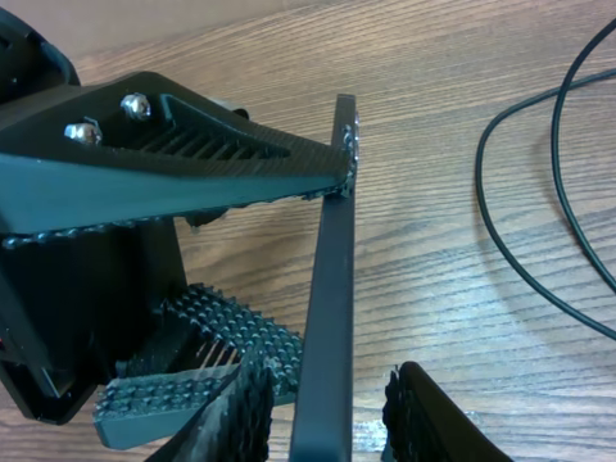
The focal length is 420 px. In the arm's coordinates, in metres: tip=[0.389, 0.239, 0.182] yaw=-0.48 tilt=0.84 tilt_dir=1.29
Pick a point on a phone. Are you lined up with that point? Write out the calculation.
Phone: pixel (327, 282)
Spot straight below the gripper: (339, 382)
Error right in the image ≈ 0.002 m
Error up in the image ≈ 0.018 m
Image right, in the arm's axes = (cos(yaw), sin(yaw)) = (cos(-0.48), sin(-0.48)) = (0.887, -0.462)
Image up, in the arm's axes = (-sin(yaw), cos(yaw)) = (0.462, 0.887)
Move = error right × image right + error up × image up = 0.002 × (0.887, -0.462) + 0.018 × (0.462, 0.887) = (0.010, 0.015) m
New position = tip + move = (0.389, 0.239) + (0.010, 0.015) = (0.399, 0.254) m
Distance to move = √(0.010² + 0.015²) = 0.018 m
Lined up (within 0.02 m)? 0.018 < 0.02, so yes
